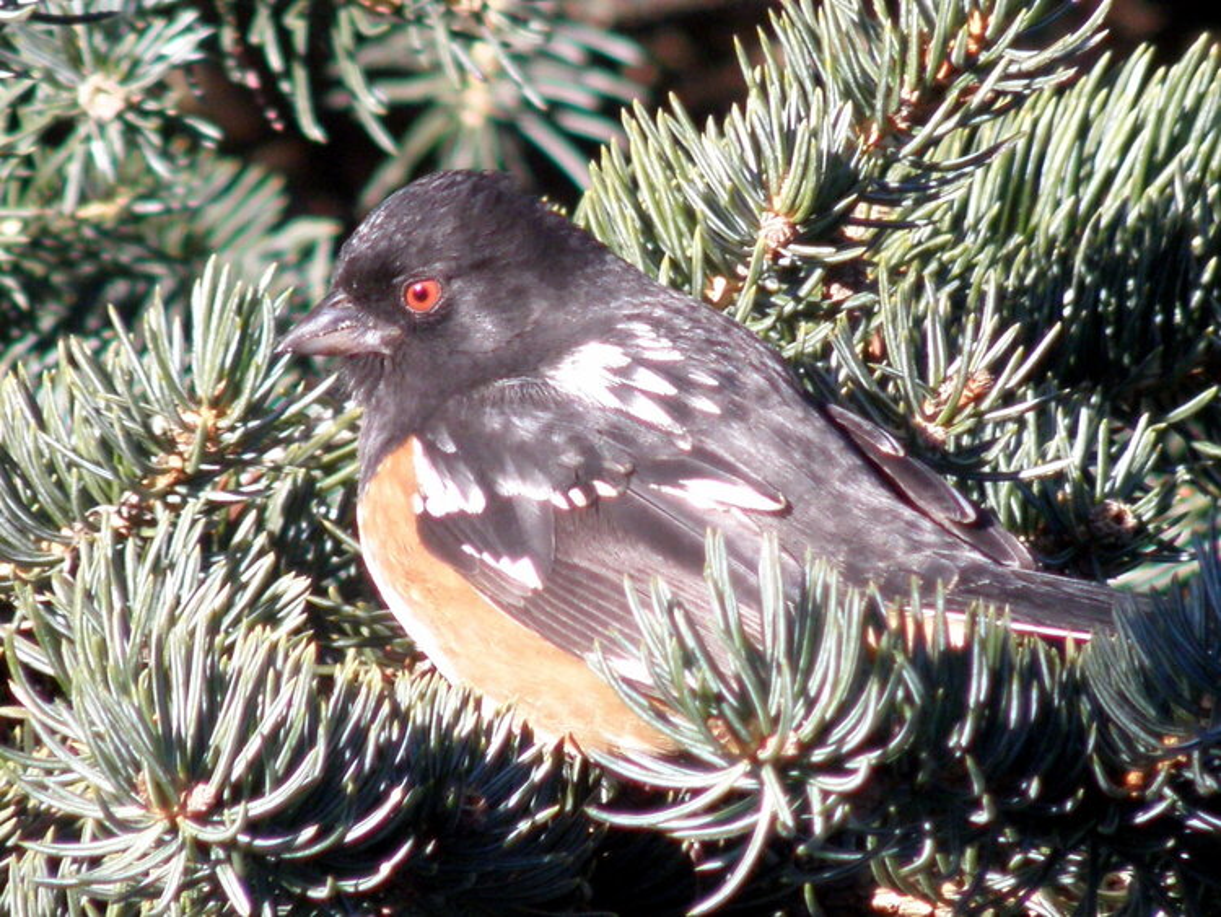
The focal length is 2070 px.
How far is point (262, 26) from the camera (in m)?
0.381
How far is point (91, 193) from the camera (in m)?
0.401
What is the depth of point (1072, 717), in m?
0.252
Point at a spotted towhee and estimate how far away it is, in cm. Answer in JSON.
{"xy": [608, 460], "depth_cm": 34.4}
